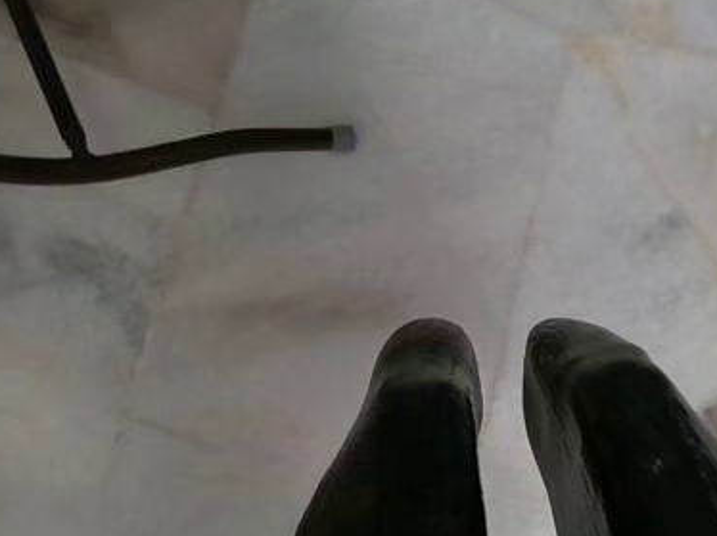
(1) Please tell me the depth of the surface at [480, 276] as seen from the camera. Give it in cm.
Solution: 71
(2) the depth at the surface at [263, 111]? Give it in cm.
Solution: 81
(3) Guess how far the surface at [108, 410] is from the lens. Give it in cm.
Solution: 74
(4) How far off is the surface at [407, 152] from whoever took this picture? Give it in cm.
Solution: 76
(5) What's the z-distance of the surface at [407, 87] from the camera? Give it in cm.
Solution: 78
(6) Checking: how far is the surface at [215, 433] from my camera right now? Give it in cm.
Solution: 72
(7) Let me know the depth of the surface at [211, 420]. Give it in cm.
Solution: 72
